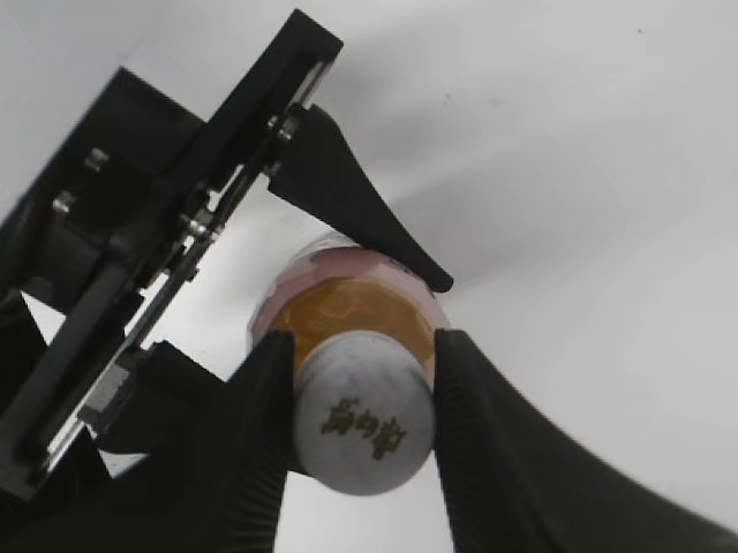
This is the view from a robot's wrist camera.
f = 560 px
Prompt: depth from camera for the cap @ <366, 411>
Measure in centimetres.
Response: 11.0 cm

